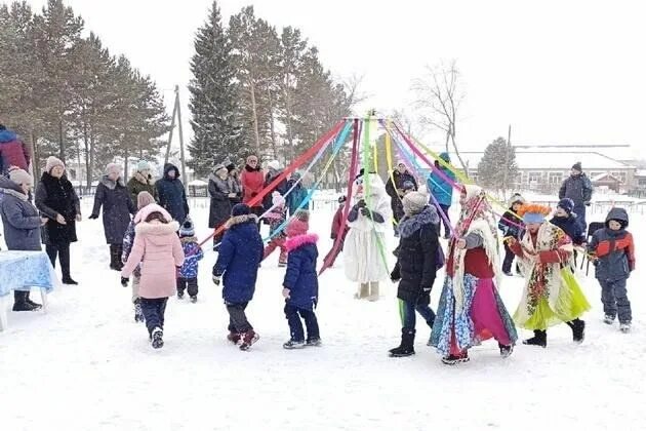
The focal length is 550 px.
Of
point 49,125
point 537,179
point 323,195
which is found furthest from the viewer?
point 537,179

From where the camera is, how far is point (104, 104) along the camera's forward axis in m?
33.6

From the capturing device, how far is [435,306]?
7.18 metres

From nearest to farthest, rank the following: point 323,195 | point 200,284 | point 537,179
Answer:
point 200,284 → point 323,195 → point 537,179

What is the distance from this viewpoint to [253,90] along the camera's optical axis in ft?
113

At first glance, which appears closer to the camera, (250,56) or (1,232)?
(1,232)

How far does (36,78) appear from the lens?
90.8 ft

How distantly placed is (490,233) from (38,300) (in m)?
5.81

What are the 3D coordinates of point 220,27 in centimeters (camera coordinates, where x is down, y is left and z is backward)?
(-1092, 592, -3200)

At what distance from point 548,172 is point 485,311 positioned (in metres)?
74.7

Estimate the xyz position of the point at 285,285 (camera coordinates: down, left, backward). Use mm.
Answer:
(661, 352, -5184)

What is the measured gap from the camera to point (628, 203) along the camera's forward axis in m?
29.7

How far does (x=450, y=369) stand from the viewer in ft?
15.5

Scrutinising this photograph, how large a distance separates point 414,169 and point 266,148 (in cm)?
3144

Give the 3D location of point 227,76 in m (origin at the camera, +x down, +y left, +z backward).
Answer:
(-7.92, 5.47, -31.42)

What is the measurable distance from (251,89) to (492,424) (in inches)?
1268

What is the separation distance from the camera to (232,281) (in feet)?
17.3

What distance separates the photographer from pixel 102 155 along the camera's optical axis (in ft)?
141

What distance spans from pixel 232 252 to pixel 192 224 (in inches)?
77.5

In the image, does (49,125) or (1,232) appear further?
(49,125)

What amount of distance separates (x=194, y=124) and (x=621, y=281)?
28.9 metres

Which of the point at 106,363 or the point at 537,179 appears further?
the point at 537,179

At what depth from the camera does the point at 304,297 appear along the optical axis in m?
5.25
